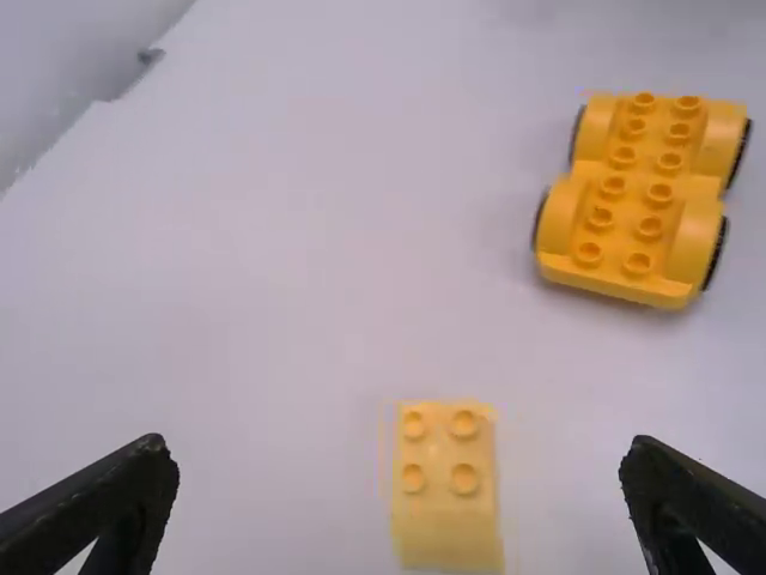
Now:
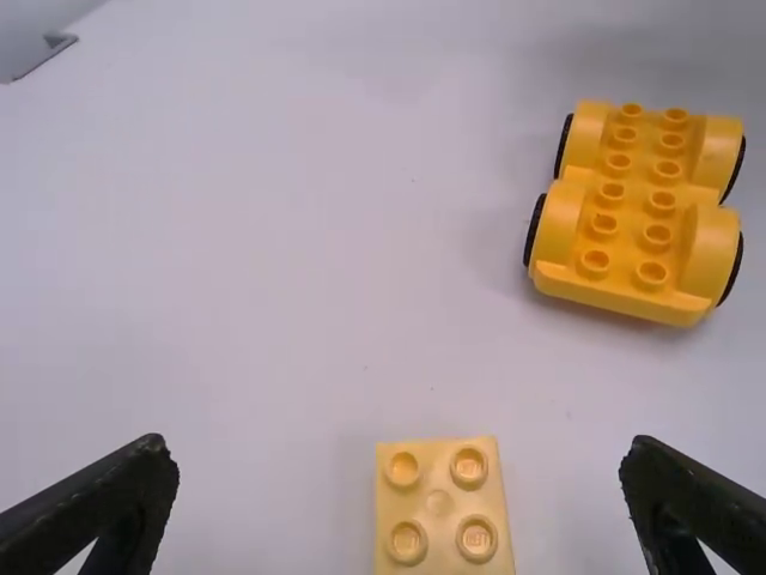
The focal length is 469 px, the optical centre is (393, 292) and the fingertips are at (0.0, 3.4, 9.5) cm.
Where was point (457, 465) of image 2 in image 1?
[454, 423]
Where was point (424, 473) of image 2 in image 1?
[428, 428]
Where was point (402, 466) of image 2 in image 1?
[413, 422]
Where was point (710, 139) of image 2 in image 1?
[712, 129]
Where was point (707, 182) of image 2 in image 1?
[708, 172]
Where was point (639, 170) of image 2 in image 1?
[643, 162]
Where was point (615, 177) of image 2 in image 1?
[620, 170]
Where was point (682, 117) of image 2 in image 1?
[694, 105]
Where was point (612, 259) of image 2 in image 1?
[604, 250]
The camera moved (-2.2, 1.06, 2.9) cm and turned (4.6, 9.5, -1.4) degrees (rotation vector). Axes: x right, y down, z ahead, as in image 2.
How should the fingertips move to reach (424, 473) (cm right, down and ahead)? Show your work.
Match in image 1: (428, 428)
Lens distortion: small
Without the rotation = (428, 428) rotated by (-4.6, -9.5, 1.4) degrees = (346, 470)
Shift in x = 346 - 424 = -78 px
Pixels from centre = 346 - 393 = -47 px
Depth = (focal length * move right - pixels from centre * move ahead) / shift = (469 * (-2.2) - (-47) * 2.9) / (-78) = (-1031.8 - (-136.3)) / (-78) = -895.5 / (-78) = 11.5 cm
Right of the camera = (x - centre x) * depth / focal length = (424 - 393) * 11.5 / 469 = 0.8 cm
Down from the camera = (y - centre y) * depth / focal length = (473 - 292) * 11.5 / 469 = 4.4 cm
Offset = (right, down, depth) - fingertips = (0.8, 4.4, 11.5) - (0.0, 3.4, 9.5) = (0.8, 1.0, 2.0) cm
Between the fingers? no
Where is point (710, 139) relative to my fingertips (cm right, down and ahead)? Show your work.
Match in image 1: (712, 129)
Lens distortion: small
Without the rotation = (712, 129) rotated by (-4.6, -9.5, 1.4) degrees = (606, 189)
Shift in x = 606 - 710 = -104 px
Pixels from centre = 606 - 393 = 213 px
Depth = (focal length * move right - pixels from centre * move ahead) / shift = (469 * (-2.2) - 213 * 2.9) / (-104) = (-1031.8 - 617.7) / (-104) = -1649.5 / (-104) = 15.9 cm
Right of the camera ≈ 10.9 cm
Down from the camera ≈ -5.2 cm
Offset = (right, down, depth) - fingertips = (10.9, -5.2, 15.9) - (0.0, 3.4, 9.5) = (10.9, -8.6, 6.4) cm
Between the fingers? no
